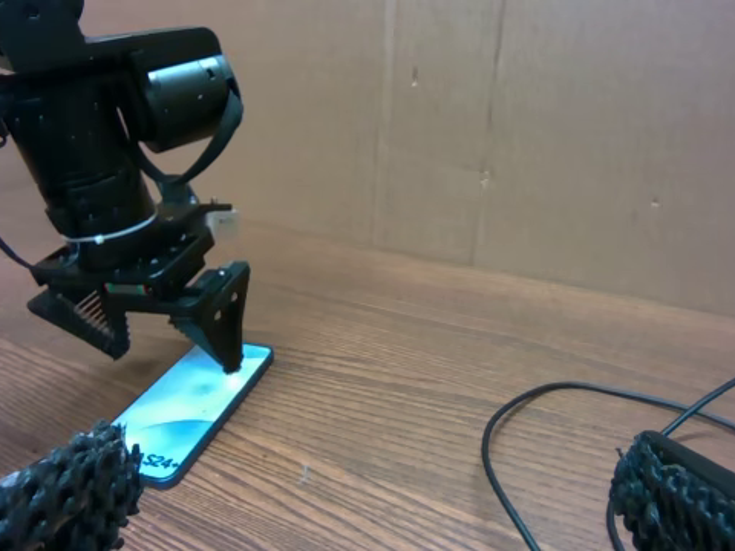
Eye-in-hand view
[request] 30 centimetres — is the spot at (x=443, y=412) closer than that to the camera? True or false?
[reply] false
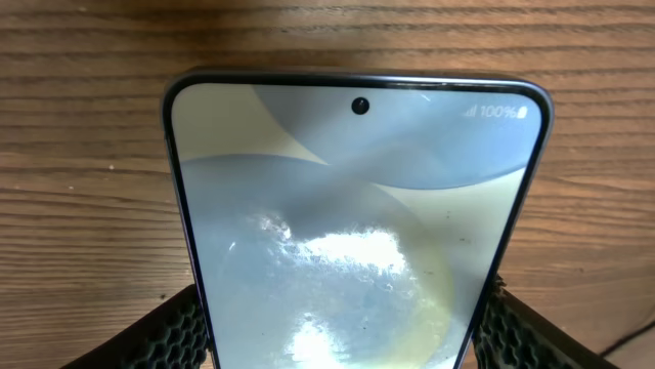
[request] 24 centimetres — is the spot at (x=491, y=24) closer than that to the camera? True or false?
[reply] true
